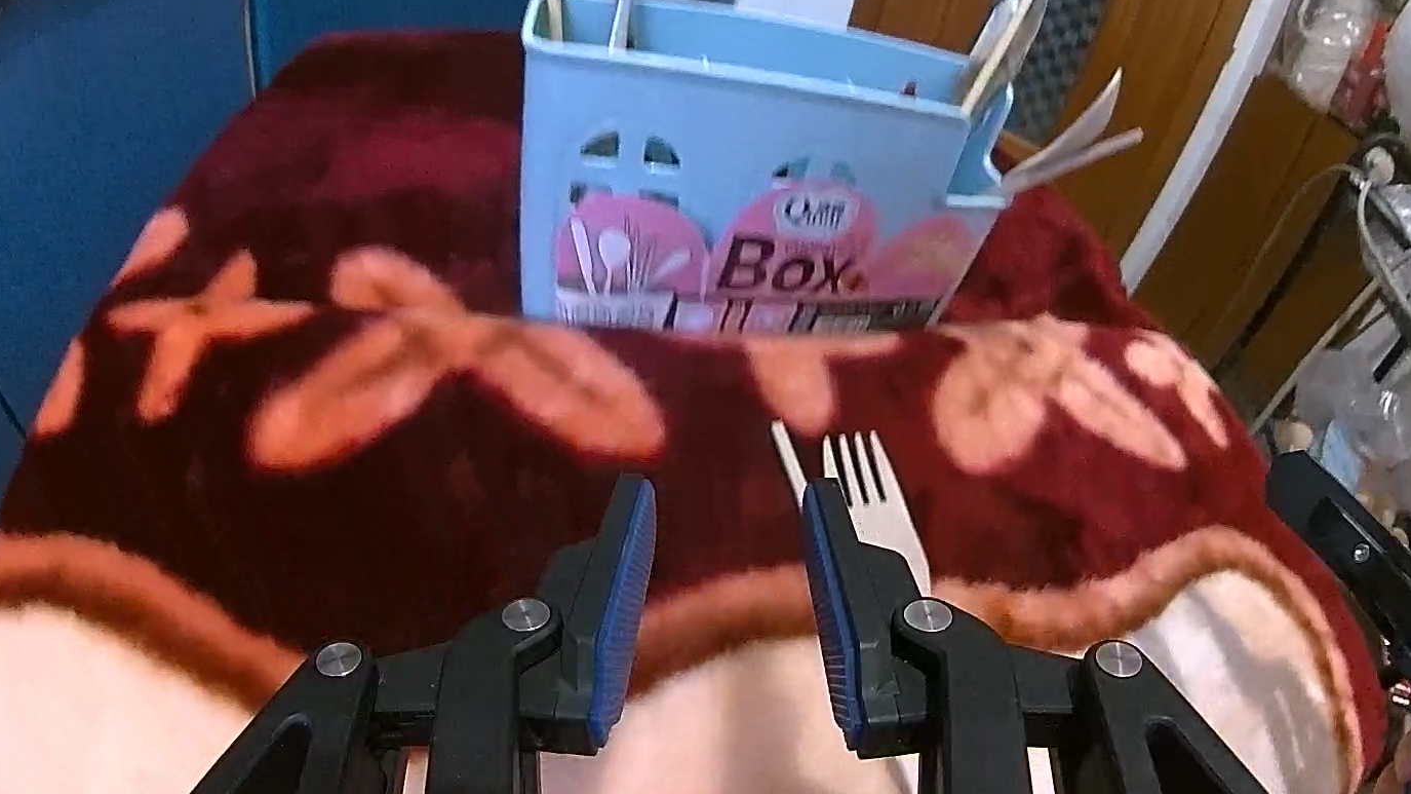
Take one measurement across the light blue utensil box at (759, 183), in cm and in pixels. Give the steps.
Actual size ≈ 12.3 cm
Edge pixels: (751, 330), (770, 16)
Apparent size = √((770 − 751)² + (330 − 16)²) = 315 px
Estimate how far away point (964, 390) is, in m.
0.24
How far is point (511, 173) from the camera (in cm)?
29.4
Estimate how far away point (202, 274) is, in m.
0.21
